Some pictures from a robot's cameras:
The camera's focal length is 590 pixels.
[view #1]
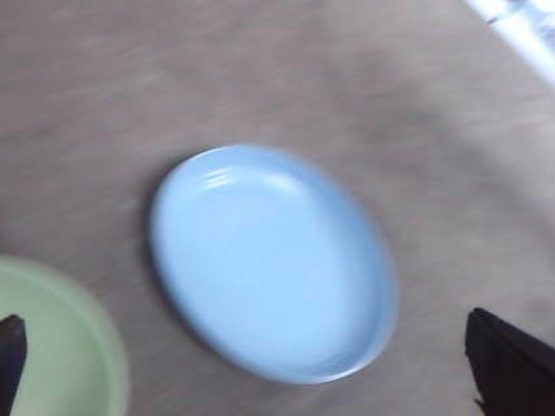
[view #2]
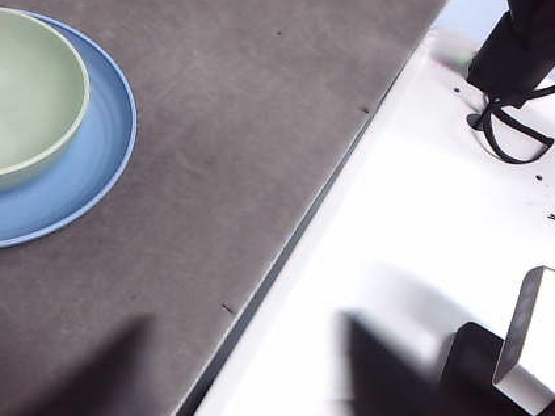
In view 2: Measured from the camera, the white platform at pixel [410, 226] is 46 centimetres away.
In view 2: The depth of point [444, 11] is 62 centimetres.
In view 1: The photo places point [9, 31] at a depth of 47 centimetres.
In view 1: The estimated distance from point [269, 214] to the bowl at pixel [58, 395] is 22 centimetres.
